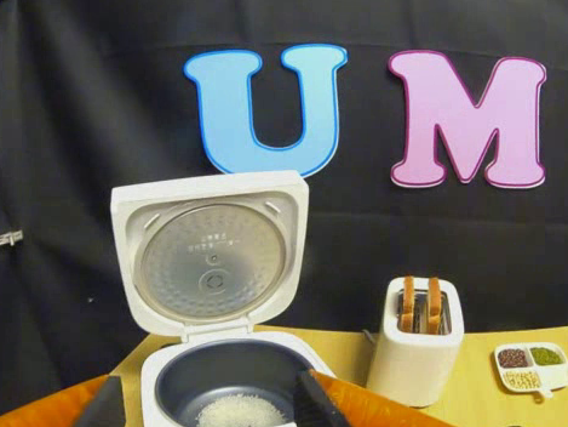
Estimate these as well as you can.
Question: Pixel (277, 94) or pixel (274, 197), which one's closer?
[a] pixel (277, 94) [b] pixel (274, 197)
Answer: b

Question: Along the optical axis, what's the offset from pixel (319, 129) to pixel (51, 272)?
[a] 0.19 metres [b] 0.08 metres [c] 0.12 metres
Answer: c

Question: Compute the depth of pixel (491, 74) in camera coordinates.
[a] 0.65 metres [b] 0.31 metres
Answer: a

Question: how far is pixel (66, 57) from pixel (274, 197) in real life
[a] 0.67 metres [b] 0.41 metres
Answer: a

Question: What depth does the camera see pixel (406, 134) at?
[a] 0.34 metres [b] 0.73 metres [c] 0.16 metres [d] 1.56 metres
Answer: b

